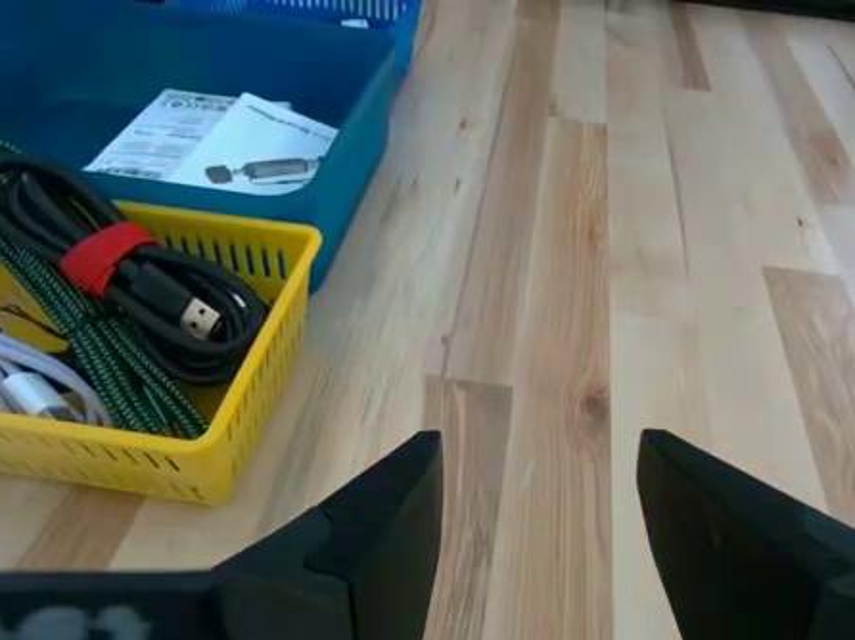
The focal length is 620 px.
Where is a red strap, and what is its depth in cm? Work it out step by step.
Location: (92, 257)
Edge pixels: (75, 284), (134, 224)
Size in the image = √((134 - 75)² + (284 - 224)²) = 84 px
True size ≈ 3.0 cm
Depth = focal length · true size / size in the image = 620 · 3.0 / 84 = 22.1 cm
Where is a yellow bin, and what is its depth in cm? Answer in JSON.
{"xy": [169, 468], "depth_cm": 20.3}
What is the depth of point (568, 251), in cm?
35.1
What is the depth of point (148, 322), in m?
0.22
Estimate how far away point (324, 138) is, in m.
0.37
